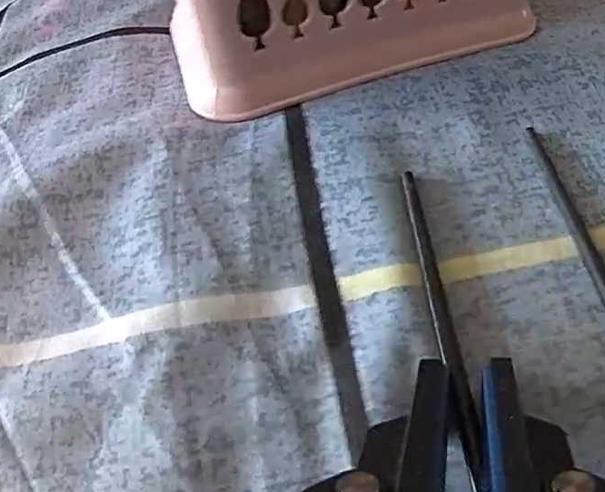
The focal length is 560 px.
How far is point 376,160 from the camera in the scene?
166 mm

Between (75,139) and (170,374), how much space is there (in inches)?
4.11

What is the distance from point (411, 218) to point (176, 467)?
9.0 centimetres

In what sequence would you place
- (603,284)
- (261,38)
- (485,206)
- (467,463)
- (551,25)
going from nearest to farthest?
(467,463), (603,284), (485,206), (261,38), (551,25)

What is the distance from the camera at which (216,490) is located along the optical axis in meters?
0.12

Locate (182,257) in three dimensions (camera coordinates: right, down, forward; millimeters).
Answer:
(-34, 3, 155)

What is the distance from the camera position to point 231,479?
4.64 inches

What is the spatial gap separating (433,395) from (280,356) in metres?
0.04

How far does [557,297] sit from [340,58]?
11.2 cm

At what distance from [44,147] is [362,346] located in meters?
0.14

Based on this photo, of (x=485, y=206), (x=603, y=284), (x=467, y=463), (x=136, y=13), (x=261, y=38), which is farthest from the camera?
(x=136, y=13)

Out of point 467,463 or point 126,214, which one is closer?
point 467,463

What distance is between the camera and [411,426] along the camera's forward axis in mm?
93

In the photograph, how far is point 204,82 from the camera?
190 mm

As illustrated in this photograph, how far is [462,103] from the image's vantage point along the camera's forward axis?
0.583ft

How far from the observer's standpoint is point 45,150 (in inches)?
7.61

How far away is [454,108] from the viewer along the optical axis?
177mm

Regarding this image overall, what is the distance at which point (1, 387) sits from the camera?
139mm

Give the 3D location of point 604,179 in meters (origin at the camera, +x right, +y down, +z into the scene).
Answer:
(0.091, -0.021, 0.152)

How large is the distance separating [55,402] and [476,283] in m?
0.12

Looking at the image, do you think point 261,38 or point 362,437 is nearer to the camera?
point 362,437

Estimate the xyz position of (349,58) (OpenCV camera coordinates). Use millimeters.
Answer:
(15, -66, 191)

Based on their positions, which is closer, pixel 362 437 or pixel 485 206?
pixel 362 437
